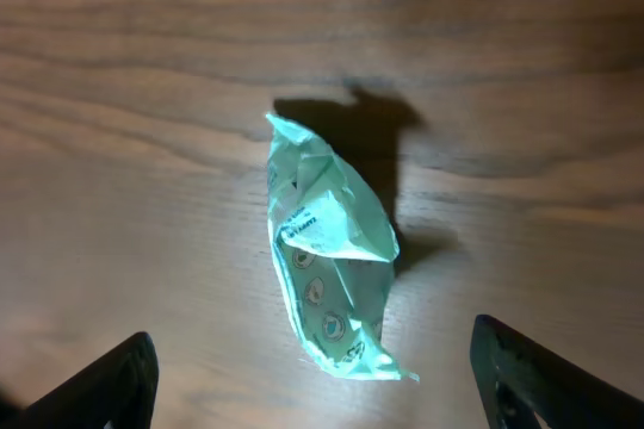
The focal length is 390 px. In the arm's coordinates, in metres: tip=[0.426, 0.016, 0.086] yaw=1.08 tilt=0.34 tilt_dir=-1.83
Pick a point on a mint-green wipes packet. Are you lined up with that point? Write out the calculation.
Mint-green wipes packet: pixel (330, 230)
Spot straight below the gripper: (345, 254)
Error right in the picture ≈ -0.006 m
Error up in the picture ≈ 0.008 m
Picture right, in the arm's axes = (cos(yaw), sin(yaw)) = (cos(1.08), sin(1.08)) = (0.471, 0.882)
Picture up, in the arm's axes = (-sin(yaw), cos(yaw)) = (-0.882, 0.471)
Move = error right * picture right + error up * picture up = -0.006 * (0.471, 0.882) + 0.008 * (-0.882, 0.471) = (-0.010, -0.002) m
Goal = tip + move = (0.426, 0.016) + (-0.010, -0.002) = (0.416, 0.014) m
Length of the move = sqrt((-0.010)^2 + (-0.002)^2) = 0.010 m
Lined up (within 0.02 m)? 0.010 < 0.02, so yes
